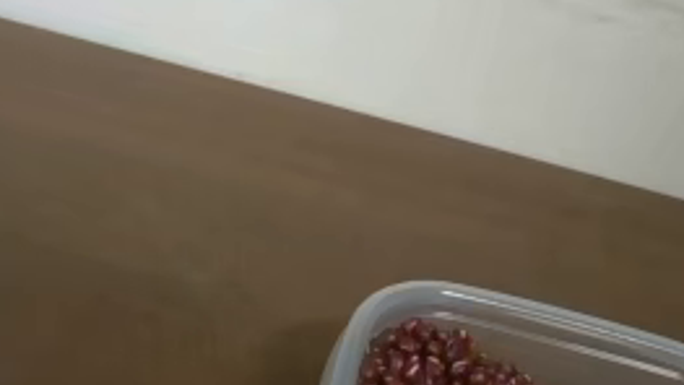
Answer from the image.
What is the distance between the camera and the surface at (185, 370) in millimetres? 360 millimetres
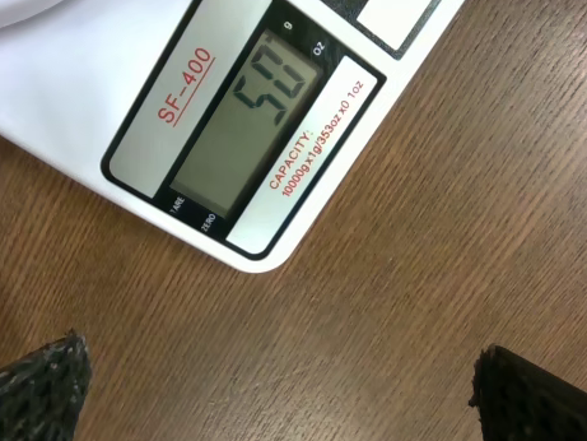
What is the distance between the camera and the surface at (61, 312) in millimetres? 149 millimetres
